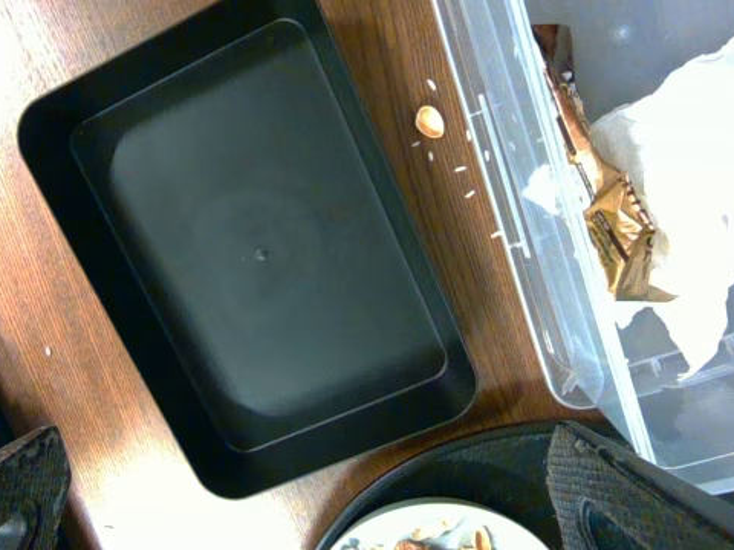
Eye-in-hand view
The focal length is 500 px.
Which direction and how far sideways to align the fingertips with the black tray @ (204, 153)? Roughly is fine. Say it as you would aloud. left seven centimetres
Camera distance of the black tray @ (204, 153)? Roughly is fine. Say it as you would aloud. thirty-one centimetres
